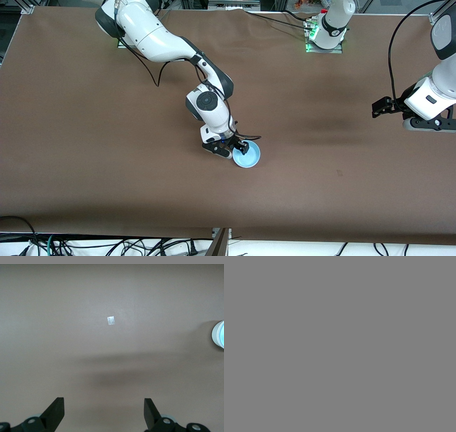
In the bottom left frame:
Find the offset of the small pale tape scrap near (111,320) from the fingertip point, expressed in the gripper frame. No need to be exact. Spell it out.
Zero centimetres right, fourteen centimetres up, thirty-seven centimetres forward
